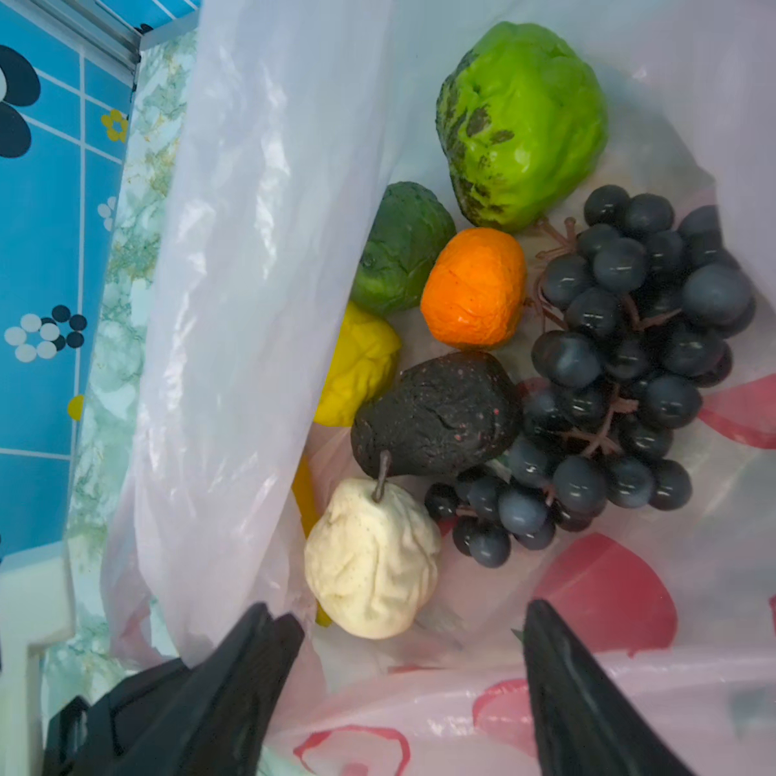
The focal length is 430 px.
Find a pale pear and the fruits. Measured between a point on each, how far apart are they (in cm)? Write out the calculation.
Pale pear: pixel (370, 557), depth ≈ 17.3 cm
Fruits: pixel (473, 288), depth ≈ 17.7 cm
Offset across the image ≈ 10.9 cm
Depth offset = 17.7 - 17.3 = 0.4 cm
Straight-line distance = sqrt(offset across the image^2 + depth offset^2) = sqrt(10.9^2 + 0.4^2) = 10.9 cm
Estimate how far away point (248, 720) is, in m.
0.073
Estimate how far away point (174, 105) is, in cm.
40.4
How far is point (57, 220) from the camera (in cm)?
45.8
